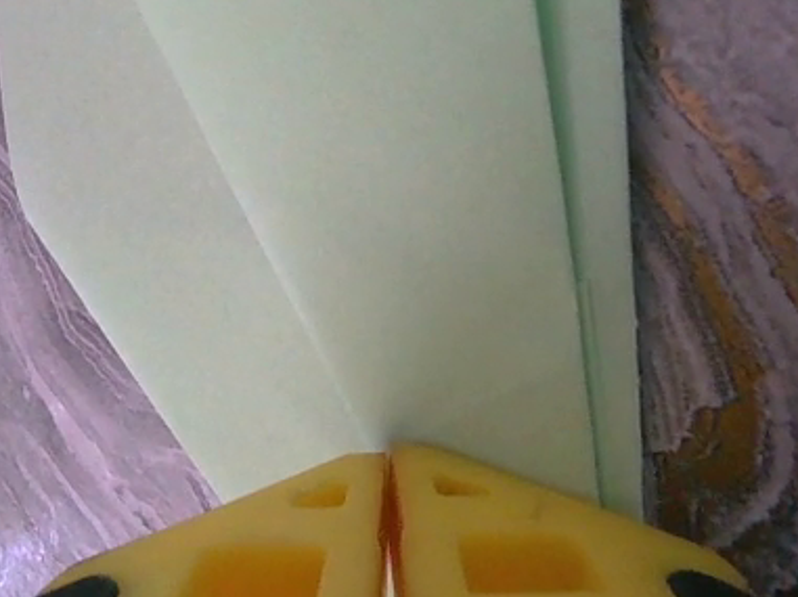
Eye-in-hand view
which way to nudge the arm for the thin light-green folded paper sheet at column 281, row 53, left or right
Left, I think.

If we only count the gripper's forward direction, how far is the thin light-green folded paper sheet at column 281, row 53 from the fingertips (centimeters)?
1.4 cm more.

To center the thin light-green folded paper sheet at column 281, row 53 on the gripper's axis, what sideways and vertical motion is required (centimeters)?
Move the gripper 1.2 cm left and 4.7 cm up.

